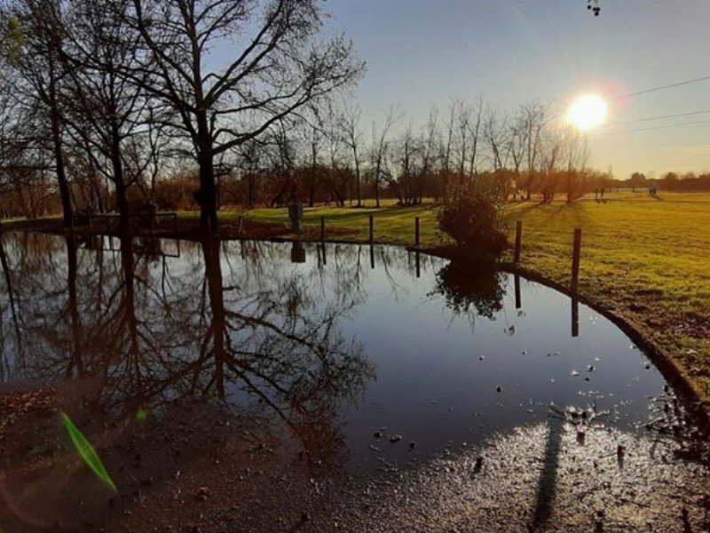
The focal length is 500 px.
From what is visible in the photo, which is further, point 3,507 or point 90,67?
point 90,67

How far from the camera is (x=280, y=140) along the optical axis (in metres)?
24.8

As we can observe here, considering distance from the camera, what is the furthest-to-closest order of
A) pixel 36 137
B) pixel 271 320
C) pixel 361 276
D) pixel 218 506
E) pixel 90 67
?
pixel 36 137
pixel 90 67
pixel 361 276
pixel 271 320
pixel 218 506

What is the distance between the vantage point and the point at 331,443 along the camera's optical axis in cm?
479

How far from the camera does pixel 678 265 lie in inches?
559

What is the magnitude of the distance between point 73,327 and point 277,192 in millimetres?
52201

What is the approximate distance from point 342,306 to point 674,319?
20.3 ft

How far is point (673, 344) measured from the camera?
727 centimetres

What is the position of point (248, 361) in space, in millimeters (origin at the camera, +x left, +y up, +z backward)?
(1550, -1383, -7262)

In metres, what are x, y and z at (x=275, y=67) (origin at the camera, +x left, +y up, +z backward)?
(3.80, 9.49, -23.98)

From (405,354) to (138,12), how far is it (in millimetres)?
20447

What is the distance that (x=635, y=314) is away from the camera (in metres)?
9.20

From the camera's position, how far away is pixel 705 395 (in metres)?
5.45

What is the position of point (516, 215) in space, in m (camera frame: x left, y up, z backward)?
(-11.77, 3.71, -36.41)

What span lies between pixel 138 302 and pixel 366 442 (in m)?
8.50

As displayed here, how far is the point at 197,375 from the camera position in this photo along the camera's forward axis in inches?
265

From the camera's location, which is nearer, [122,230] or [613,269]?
[613,269]

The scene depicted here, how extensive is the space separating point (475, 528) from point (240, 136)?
24082mm

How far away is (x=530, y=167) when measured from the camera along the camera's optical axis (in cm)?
5644

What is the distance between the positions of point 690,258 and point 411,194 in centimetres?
4608

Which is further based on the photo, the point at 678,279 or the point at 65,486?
the point at 678,279

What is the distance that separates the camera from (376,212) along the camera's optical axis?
45.1m

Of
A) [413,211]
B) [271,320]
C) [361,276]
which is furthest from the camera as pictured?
[413,211]
